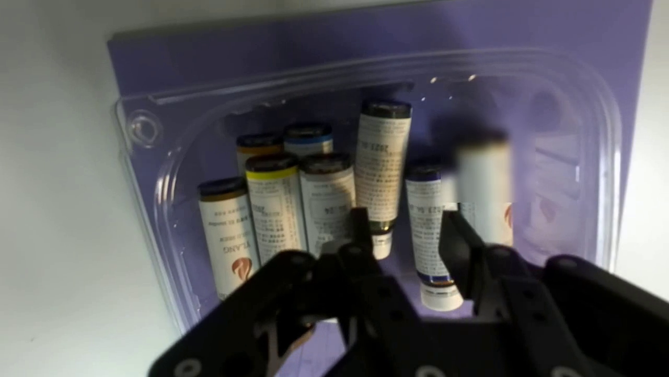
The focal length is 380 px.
(1) does the bowl at [610, 156] exceed 10 inches in distance from the camera
(yes/no)
Solution: no
(2) Pick the nearer of the spot at pixel [353, 210] and the spot at pixel [497, 303].
Solution: the spot at pixel [497, 303]
(3) Camera-to-spot at pixel [263, 218] range? Roughly is fine.
Solution: approx. 7 inches
(4) Say how far the bowl at [610, 156] is from the blurred bottle at [486, 184]. Roughly is fine.
Solution: approx. 3 inches
(5) Can you tell how far the blurred bottle at [486, 184] is from the camera? Roughly is fine.
Solution: approx. 7 inches
(6) What's the depth of the spot at pixel [470, 157] in this frame? Roughly is fine.
Solution: approx. 7 inches
(7) I need to know if the spot at pixel [293, 53] is closer than 3 inches to the camera. (yes/no)
Solution: no
